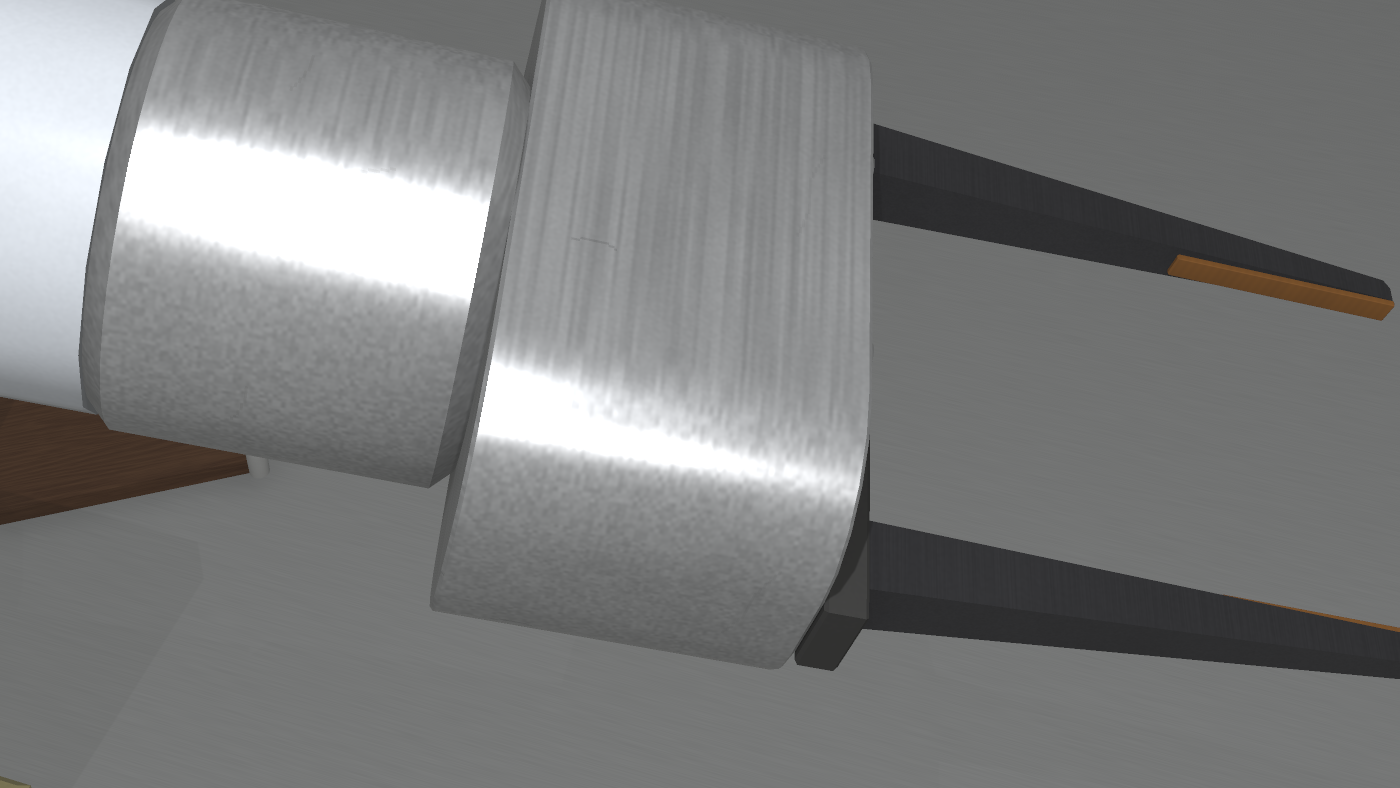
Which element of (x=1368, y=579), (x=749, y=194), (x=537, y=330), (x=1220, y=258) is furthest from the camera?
(x=1368, y=579)

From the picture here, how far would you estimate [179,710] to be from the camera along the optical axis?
1.45m

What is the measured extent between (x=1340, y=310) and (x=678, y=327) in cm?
13.0

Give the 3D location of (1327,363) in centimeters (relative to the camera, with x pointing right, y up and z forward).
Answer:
(60.1, 2.9, 176.7)

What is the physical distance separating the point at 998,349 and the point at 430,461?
1.55 metres

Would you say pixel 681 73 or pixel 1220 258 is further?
pixel 1220 258

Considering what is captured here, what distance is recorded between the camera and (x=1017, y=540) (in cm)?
160.2

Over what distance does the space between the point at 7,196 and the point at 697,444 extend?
0.09 m

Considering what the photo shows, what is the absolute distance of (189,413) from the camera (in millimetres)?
239

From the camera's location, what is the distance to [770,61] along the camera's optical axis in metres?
0.26

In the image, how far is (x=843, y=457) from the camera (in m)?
0.23

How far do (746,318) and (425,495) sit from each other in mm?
1407

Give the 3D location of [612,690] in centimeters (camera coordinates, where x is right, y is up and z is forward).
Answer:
(-7.0, -23.8, 148.1)

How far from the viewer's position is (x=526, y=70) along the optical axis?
286 millimetres

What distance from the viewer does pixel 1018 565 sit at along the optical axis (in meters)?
0.25

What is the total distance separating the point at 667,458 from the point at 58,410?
1533 millimetres

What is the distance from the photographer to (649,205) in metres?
0.24

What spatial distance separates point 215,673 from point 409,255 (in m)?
1.32

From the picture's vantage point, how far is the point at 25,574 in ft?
5.05

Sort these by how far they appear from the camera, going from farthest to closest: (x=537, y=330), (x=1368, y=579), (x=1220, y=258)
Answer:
(x=1368, y=579) → (x=1220, y=258) → (x=537, y=330)

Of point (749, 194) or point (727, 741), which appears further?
point (727, 741)

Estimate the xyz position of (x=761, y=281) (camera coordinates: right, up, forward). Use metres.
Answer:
(0.008, 0.014, 0.238)

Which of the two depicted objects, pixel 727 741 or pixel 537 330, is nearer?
pixel 537 330
